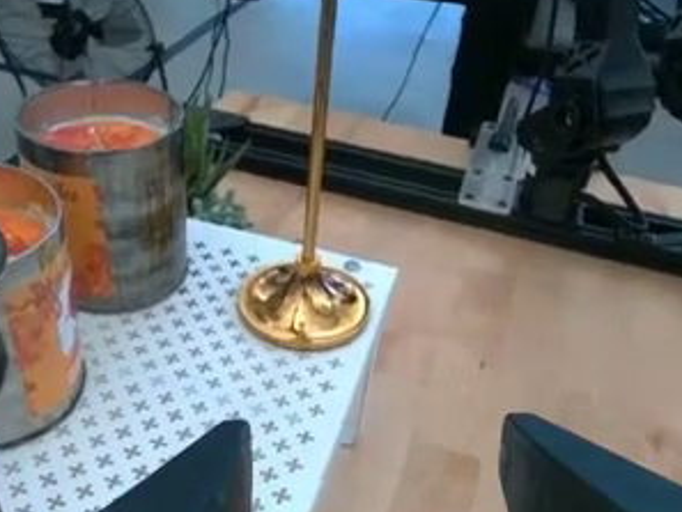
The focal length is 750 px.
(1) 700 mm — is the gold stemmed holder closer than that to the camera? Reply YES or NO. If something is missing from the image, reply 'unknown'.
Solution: YES
